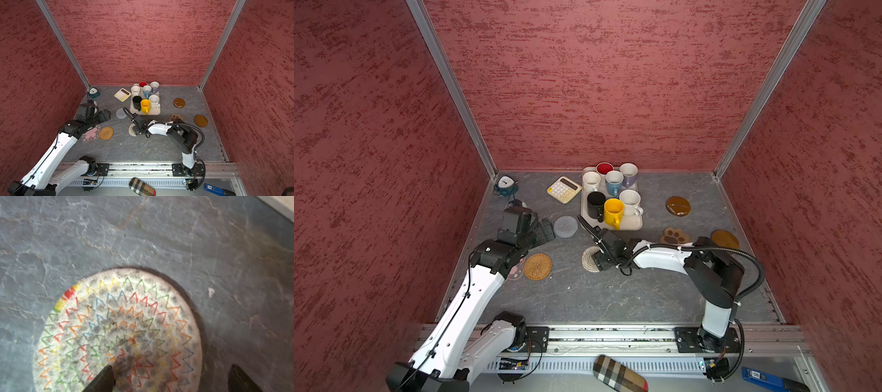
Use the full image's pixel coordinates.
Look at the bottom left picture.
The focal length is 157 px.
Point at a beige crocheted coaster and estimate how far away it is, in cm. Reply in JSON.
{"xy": [118, 334], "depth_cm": 10.0}
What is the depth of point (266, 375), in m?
0.106
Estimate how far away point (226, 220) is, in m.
0.111
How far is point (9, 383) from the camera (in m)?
0.103
